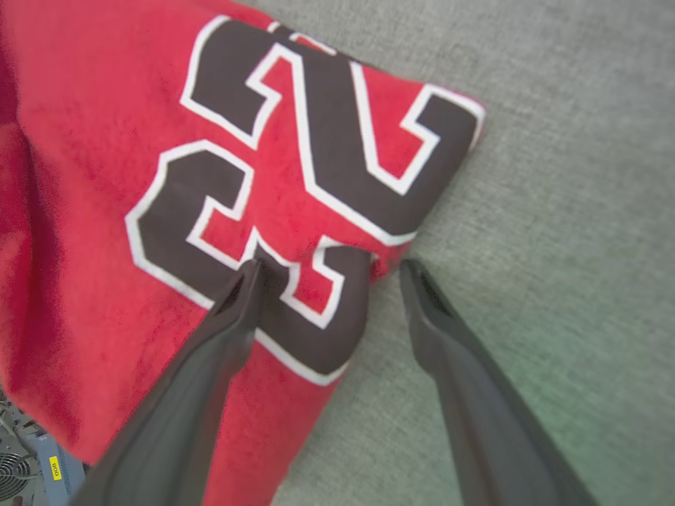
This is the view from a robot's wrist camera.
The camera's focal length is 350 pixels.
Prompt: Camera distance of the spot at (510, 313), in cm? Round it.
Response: ~10cm.

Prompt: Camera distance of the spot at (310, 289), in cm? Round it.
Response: ~10cm.

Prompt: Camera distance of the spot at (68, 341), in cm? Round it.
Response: ~13cm.

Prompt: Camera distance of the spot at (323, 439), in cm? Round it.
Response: ~12cm.

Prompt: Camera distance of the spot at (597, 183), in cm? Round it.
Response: ~9cm.

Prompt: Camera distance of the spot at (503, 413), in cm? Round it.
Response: ~6cm.

